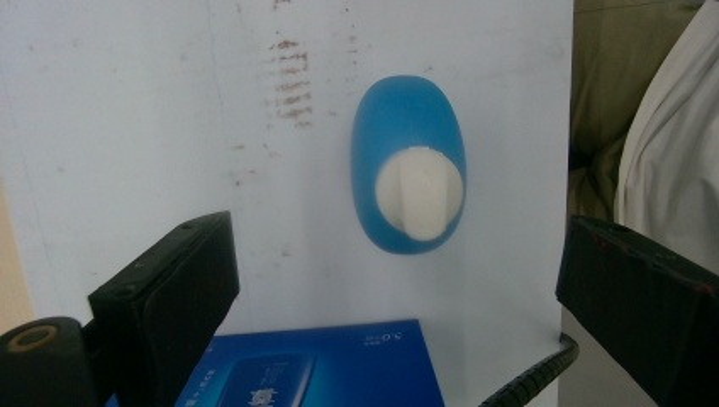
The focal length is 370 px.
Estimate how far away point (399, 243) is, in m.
0.160
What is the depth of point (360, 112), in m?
0.170
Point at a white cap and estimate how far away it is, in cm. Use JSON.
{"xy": [418, 187], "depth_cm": 13.0}
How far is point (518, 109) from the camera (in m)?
0.319
